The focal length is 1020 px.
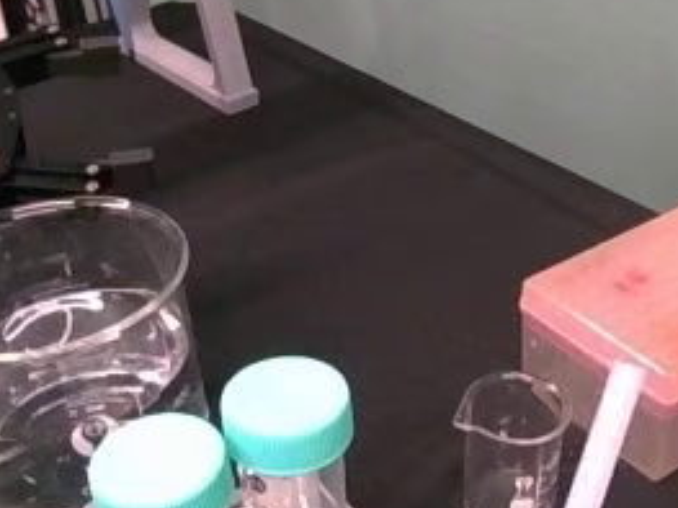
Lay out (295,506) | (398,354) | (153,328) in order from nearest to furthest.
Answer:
(295,506) < (153,328) < (398,354)

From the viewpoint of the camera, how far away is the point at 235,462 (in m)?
0.273

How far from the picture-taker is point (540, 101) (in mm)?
1010

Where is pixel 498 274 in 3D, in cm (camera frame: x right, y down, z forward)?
(8.3, 1.1, 52.2)

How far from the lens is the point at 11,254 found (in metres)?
0.366

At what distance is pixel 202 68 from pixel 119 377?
1.500 ft

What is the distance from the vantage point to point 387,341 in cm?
48.3

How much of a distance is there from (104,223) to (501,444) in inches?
6.38

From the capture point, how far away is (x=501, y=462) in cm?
35.7

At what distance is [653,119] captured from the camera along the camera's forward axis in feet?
2.942

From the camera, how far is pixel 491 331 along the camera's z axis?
48.3cm

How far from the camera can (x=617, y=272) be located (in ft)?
1.382

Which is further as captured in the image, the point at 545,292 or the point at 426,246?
the point at 426,246

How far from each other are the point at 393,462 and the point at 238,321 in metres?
0.127

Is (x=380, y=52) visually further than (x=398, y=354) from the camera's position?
Yes

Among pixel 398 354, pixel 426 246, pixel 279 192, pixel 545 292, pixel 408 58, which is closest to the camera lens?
pixel 545 292

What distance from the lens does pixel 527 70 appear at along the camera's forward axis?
1005 mm

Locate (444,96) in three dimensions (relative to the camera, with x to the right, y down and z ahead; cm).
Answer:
(11.9, -17.6, 113.6)

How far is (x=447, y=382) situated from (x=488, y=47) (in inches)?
25.77

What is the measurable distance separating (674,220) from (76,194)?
26.0cm

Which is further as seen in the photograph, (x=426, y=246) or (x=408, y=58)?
(x=408, y=58)

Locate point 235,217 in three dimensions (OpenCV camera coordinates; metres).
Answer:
(-0.059, -0.021, 0.588)

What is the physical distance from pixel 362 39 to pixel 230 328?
78.5 centimetres
